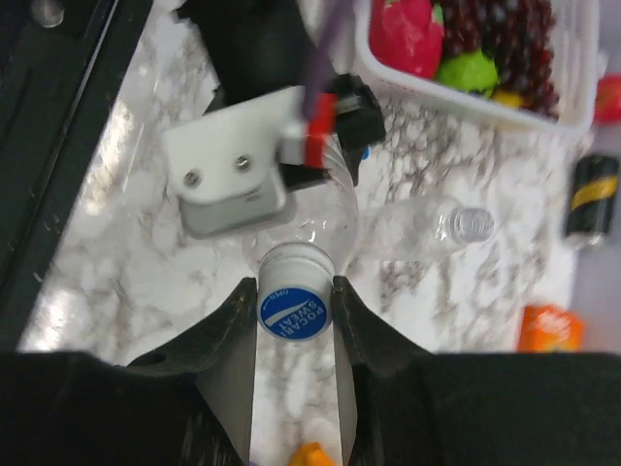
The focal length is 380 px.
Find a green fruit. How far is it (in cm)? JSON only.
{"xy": [469, 72], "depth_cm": 46.6}
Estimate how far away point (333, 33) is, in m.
0.089
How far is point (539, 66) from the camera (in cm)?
46.5
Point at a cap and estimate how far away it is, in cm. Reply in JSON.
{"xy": [296, 271], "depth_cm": 13.1}
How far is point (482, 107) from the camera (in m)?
0.436
